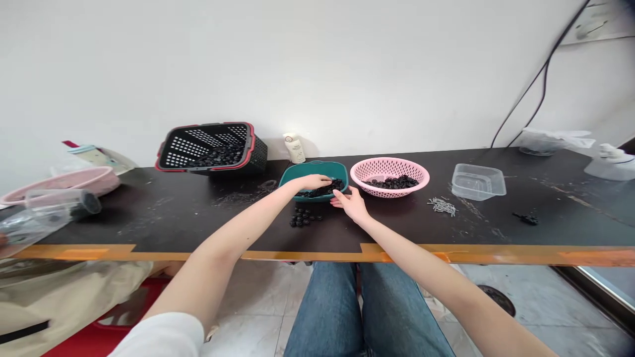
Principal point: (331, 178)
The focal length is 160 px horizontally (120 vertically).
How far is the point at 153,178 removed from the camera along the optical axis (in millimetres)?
792

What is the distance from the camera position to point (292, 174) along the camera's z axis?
53.2cm

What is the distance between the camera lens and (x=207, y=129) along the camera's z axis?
0.64 m

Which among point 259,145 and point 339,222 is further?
point 259,145

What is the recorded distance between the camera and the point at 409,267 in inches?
11.56

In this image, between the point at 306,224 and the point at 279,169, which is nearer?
the point at 306,224

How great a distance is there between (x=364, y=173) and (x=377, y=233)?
1.018ft

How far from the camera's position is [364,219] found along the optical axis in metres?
0.38

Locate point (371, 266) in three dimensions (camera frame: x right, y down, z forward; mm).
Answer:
(121, 356, 477)

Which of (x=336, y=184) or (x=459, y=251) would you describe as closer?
(x=459, y=251)

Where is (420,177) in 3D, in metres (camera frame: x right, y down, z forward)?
(0.282, -0.007, 0.496)

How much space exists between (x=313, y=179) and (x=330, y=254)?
9.43 inches

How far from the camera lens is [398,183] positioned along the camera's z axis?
0.51 meters

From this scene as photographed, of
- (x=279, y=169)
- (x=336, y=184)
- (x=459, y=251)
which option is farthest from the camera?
(x=279, y=169)

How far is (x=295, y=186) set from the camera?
1.207 ft

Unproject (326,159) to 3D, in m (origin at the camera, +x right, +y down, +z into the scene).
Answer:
(-0.026, -0.135, 0.840)

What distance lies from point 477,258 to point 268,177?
0.72m

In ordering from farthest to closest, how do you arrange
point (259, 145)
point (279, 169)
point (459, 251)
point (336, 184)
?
point (279, 169)
point (259, 145)
point (336, 184)
point (459, 251)

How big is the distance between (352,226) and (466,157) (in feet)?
2.50

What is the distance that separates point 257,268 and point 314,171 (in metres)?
1.02

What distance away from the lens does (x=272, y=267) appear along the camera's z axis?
40.37 inches

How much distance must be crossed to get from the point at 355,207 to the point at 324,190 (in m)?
0.15

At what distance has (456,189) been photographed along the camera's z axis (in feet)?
1.62
